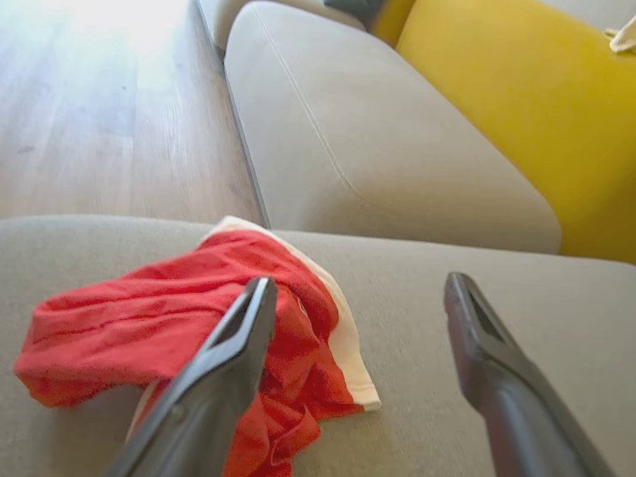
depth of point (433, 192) 0.703m.
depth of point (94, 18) 1.616m.
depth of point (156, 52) 1.572m.
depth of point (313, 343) 0.285m.
